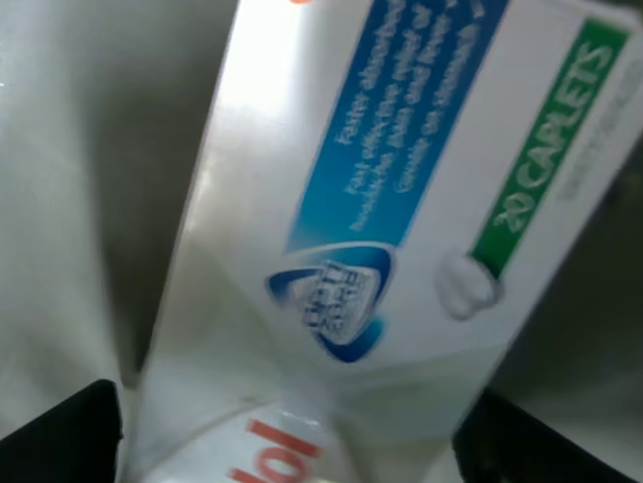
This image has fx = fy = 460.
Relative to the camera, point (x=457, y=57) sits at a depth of 2 in.
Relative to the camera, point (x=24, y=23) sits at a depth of 3 in.
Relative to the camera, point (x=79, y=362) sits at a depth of 4 in.
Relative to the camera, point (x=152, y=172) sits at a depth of 3 in.
